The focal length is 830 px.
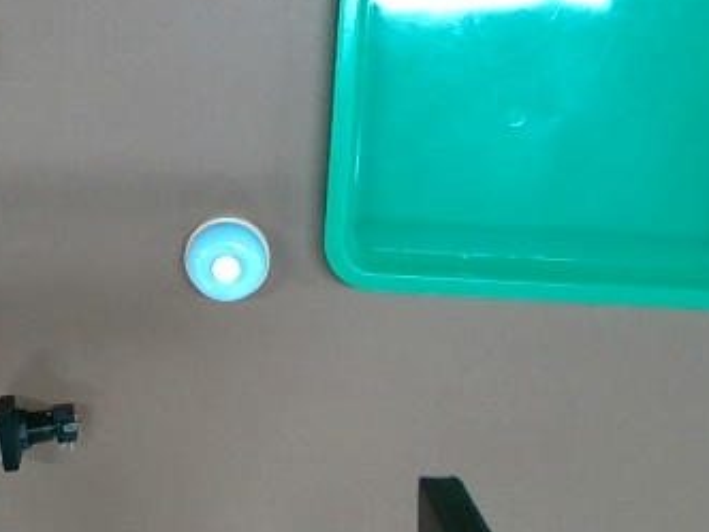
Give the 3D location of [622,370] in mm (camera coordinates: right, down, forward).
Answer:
(204, 79, 688)

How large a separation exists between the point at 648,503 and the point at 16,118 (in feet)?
1.916

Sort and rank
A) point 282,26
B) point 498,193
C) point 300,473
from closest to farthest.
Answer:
1. point 282,26
2. point 498,193
3. point 300,473

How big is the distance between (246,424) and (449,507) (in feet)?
1.785

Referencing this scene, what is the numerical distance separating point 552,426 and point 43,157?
450 millimetres

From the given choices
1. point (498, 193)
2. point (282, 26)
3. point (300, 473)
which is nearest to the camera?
point (282, 26)

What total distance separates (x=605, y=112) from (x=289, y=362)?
303mm

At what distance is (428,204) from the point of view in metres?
0.637

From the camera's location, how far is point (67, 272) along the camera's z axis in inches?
24.51

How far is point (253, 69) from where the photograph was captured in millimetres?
600

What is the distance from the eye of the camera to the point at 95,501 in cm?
67.2

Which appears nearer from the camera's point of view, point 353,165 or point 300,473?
point 353,165

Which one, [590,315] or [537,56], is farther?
[590,315]

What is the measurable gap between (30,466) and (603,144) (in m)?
0.515

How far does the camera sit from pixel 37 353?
636mm

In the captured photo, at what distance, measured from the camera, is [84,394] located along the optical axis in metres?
0.649

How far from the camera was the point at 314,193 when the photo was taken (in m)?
0.628

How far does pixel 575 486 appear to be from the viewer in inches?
27.90

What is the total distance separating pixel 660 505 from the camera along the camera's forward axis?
0.720 m

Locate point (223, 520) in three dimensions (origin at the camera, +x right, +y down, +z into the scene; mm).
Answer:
(-109, 207, 687)

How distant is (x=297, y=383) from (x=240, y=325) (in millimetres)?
65

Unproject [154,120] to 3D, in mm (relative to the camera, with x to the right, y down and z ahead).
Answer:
(-150, -109, 601)

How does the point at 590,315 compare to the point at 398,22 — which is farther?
the point at 590,315
